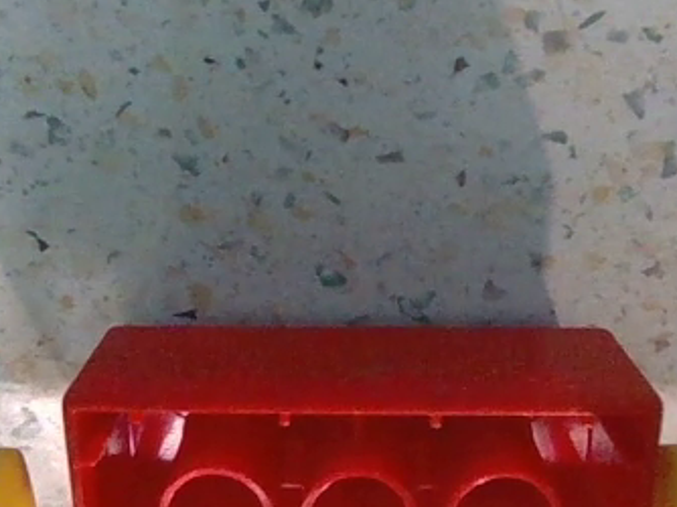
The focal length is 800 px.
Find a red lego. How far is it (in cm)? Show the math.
Pixel: (278, 481)
Edge pixels: (72, 479), (652, 486)
Size in pixels = sqrt((652 - 72)^2 + (486 - 479)^2) = 580 px
Real size ≈ 6.3 cm
Depth = focal length * real size / size in pixels = 800 * 6.3 / 580 = 8.7 cm
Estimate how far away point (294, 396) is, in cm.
8.6
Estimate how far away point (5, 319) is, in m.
0.107
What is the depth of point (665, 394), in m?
0.108
